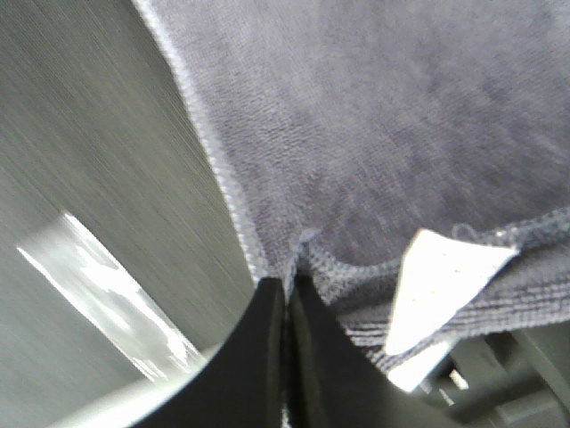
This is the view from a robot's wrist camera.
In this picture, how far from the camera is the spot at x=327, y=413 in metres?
0.061
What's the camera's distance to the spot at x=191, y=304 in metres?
0.279
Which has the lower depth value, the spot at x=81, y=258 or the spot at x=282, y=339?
spot at x=282, y=339
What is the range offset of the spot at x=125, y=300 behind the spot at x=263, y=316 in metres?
0.184
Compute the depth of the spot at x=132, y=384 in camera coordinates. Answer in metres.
0.311
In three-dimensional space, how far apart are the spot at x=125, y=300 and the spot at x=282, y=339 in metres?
0.209
